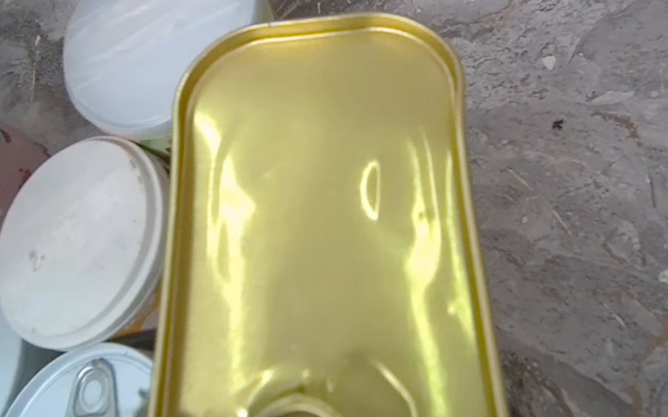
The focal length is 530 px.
Input: Could you tell me how far apart the gold rectangular tin at <317, 277> and point <667, 369> really are? Reply in plain English.
Output: It's about 14.8 centimeters.
Input: Could you tell me how far apart point <598, 94> and point <662, 358> really are? Reply in plain English.
Output: It's about 9.0 centimeters.
Input: Could you tell me how far apart point <621, 304> and point <290, 351> really are? Reply in plain English.
Output: It's about 14.7 centimeters.
